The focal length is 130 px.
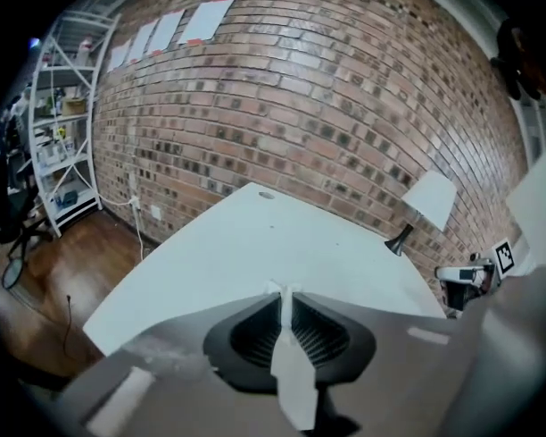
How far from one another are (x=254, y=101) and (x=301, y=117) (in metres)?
0.19

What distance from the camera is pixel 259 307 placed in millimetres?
79

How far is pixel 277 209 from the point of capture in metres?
0.41

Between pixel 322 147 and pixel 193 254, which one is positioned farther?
pixel 322 147

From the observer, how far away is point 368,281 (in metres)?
0.25

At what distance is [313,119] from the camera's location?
42.2 cm

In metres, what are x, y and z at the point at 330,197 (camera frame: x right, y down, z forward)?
(0.244, -0.089, 0.540)

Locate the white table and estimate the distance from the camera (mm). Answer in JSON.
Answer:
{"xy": [259, 246], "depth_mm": 253}

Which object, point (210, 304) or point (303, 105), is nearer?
point (210, 304)

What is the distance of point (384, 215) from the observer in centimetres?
51.6

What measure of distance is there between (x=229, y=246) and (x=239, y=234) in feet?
0.13

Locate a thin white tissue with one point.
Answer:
[274, 286]

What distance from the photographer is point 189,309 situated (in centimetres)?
12.4

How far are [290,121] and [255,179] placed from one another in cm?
26.6

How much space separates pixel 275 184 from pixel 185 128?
50.5 centimetres

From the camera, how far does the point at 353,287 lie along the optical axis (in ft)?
0.74

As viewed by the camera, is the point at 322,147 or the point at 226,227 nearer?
the point at 226,227

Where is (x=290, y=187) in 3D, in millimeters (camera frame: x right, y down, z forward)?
(72, -132, 554)

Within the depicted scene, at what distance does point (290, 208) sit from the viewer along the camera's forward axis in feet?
1.49
